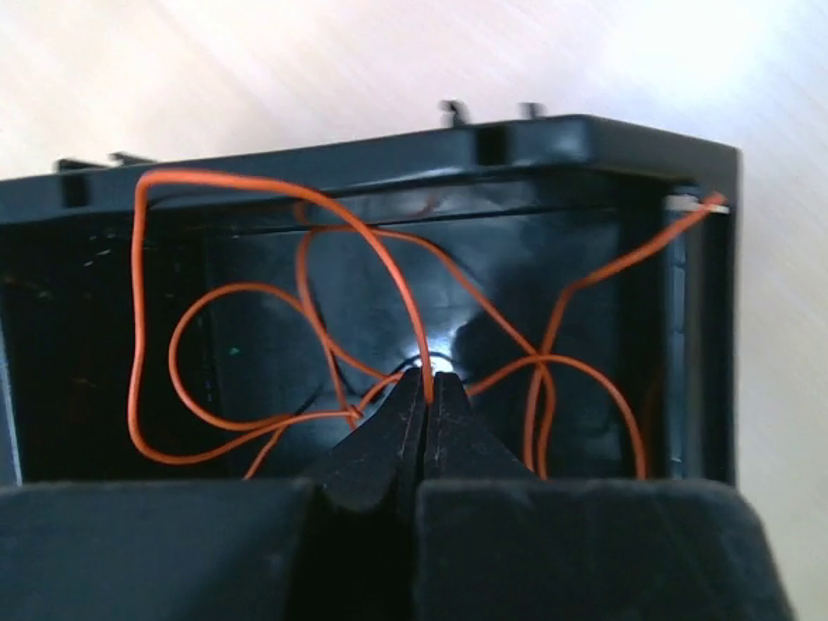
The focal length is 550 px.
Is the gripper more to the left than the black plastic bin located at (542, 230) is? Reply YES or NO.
YES

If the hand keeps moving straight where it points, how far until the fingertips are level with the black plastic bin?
0.041 meters

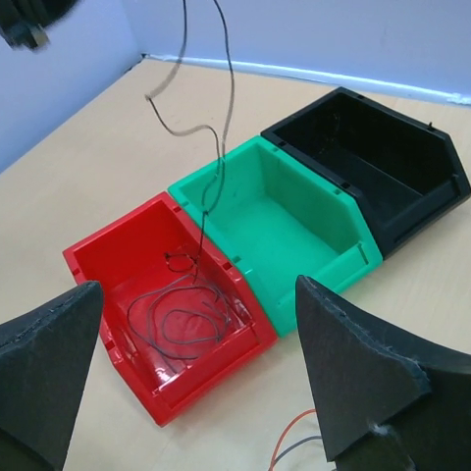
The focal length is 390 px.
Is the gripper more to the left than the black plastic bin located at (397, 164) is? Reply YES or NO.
YES

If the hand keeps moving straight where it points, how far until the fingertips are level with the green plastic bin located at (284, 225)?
0.208 meters

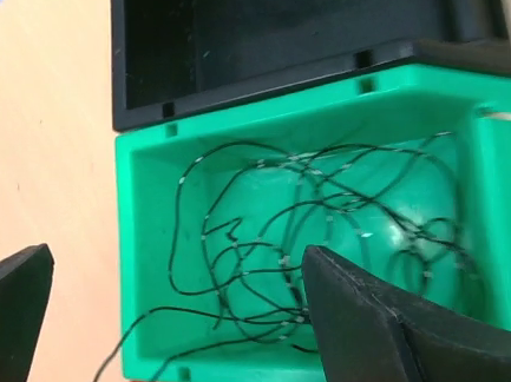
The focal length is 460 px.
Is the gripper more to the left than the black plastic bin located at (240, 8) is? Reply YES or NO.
YES

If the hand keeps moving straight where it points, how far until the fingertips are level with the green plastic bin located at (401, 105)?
0.071 meters

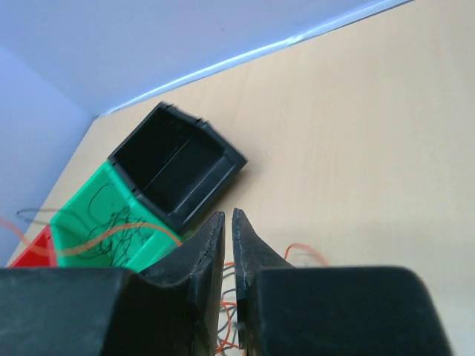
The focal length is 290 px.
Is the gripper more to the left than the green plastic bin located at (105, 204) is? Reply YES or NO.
NO

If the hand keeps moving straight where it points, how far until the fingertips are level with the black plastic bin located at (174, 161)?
0.247 meters

